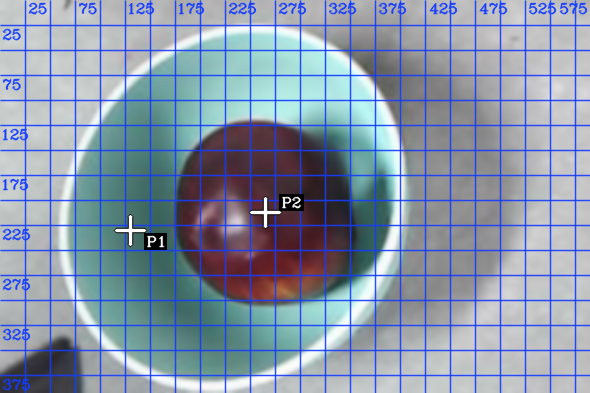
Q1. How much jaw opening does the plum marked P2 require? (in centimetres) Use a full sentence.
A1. To grasp the plum marked P2, the gripper must open about 5.8cm.

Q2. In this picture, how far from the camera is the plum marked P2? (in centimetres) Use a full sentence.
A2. Measured from the camera, the plum marked P2 is 30.5cm away.

